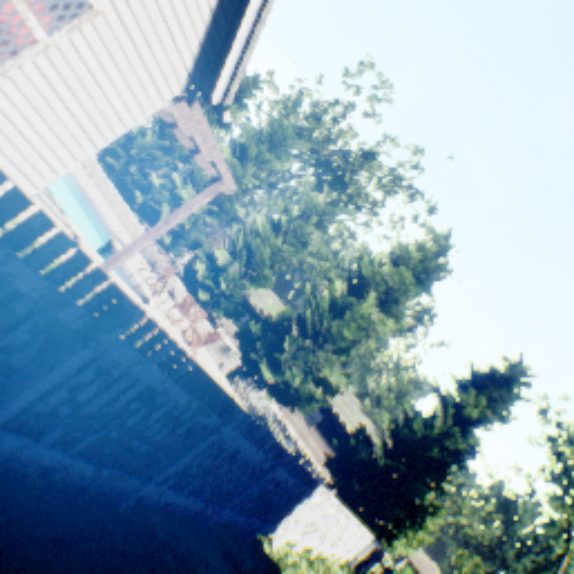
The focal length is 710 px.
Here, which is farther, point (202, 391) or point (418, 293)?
point (418, 293)

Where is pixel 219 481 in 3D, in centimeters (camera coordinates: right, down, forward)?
(-74, 197, 788)

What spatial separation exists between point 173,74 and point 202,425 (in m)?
5.45

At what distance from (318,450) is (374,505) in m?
22.1

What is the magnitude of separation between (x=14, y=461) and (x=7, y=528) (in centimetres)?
55

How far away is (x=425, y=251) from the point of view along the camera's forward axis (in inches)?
1467

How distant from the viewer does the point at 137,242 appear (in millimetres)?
12730

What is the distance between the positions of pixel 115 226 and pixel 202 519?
24.1 metres

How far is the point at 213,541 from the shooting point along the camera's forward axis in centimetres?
911

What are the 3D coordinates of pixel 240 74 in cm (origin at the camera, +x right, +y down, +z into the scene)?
(-68, -301, 971)

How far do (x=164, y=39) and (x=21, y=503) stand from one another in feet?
21.2

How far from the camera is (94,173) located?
130 feet

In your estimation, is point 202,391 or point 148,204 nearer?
point 202,391

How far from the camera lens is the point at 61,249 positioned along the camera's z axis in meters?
3.07

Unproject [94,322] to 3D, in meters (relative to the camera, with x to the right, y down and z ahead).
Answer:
(-0.99, 0.17, 3.65)

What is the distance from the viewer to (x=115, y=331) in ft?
12.3

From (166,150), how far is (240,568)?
35.7 metres

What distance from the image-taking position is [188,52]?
9.45m

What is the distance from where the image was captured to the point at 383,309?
126 feet

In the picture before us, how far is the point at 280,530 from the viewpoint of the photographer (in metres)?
12.7
